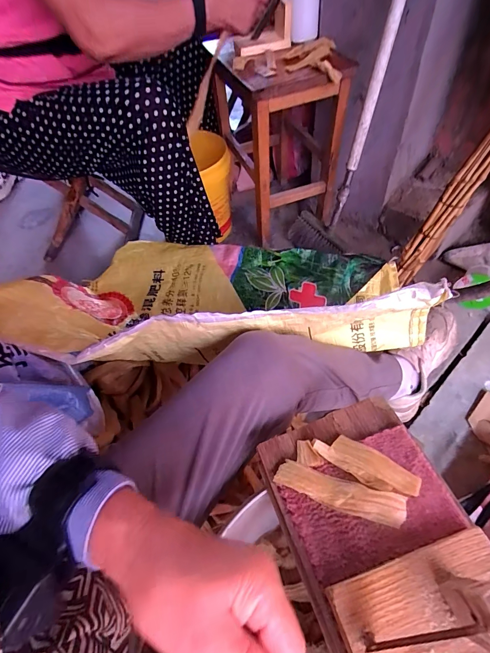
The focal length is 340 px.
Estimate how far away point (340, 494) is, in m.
0.32
